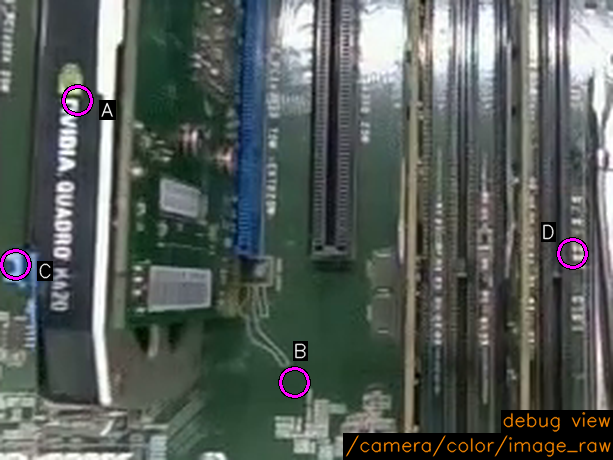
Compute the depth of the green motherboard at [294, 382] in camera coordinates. Approximately 20.4 cm.
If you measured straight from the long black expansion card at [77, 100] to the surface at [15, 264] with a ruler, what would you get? Somewhere around 7.0 cm.
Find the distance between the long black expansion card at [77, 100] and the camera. It's about 14.3 cm away.
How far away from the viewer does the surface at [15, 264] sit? Its depth is about 20.2 cm.
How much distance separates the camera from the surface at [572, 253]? Roughly 19.6 cm from the viewpoint.
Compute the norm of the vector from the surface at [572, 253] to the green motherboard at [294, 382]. It's about 6.7 cm.
